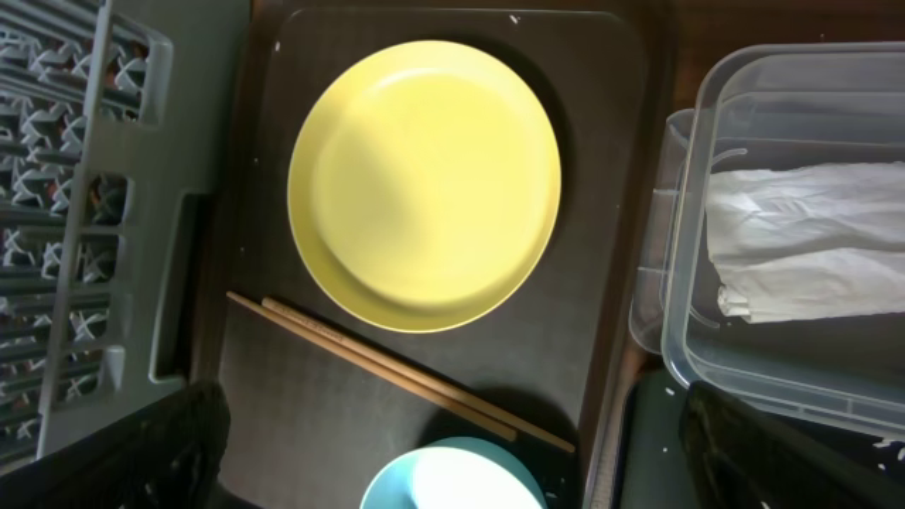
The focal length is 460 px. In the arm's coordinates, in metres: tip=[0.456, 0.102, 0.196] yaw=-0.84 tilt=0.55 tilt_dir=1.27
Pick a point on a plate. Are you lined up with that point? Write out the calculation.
Plate: pixel (422, 198)
Where the gripper would land: (546, 320)
Gap right in the image ≈ -0.082 m
Gap up in the image ≈ 0.079 m
Image right, in the arm's axes = (cos(yaw), sin(yaw)) = (cos(-0.84), sin(-0.84)) = (0.667, -0.745)
Image up, in the arm's axes = (-sin(yaw), cos(yaw)) = (0.745, 0.667)
Move = gap right × image right + gap up × image up = -0.082 × (0.667, -0.745) + 0.079 × (0.745, 0.667) = (0.004, 0.114) m
New position = tip + move = (0.456, 0.102) + (0.004, 0.114) = (0.460, 0.216) m
Length of the move = √(0.004² + 0.114²) = 0.114 m
Lined up (within 0.02 m)? 0.114 ≥ 0.02, so no
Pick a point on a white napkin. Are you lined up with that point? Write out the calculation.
White napkin: pixel (806, 224)
Where the gripper would land: (546, 320)
Gap right in the image ≈ 0.133 m
Gap up in the image ≈ 0.055 m
Image right, in the arm's axes = (cos(yaw), sin(yaw)) = (cos(-0.84), sin(-0.84)) = (0.667, -0.745)
Image up, in the arm's axes = (-sin(yaw), cos(yaw)) = (0.745, 0.667)
Move = gap right × image right + gap up × image up = 0.133 × (0.667, -0.745) + 0.055 × (0.745, 0.667) = (0.130, -0.062) m
New position = tip + move = (0.456, 0.102) + (0.130, -0.062) = (0.586, 0.040) m
Length of the move = √(0.130² + (-0.062)²) = 0.144 m
Lined up (within 0.02 m)? 0.144 ≥ 0.02, so no
